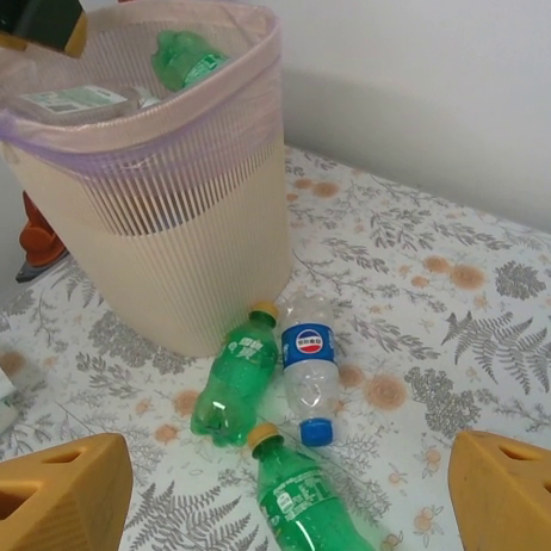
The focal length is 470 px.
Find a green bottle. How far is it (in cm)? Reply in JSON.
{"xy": [184, 60], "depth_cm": 45.7}
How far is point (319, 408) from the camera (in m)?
0.448
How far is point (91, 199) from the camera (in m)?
0.369
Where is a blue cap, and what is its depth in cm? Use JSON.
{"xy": [316, 432], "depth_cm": 43.4}
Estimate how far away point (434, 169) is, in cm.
72.9
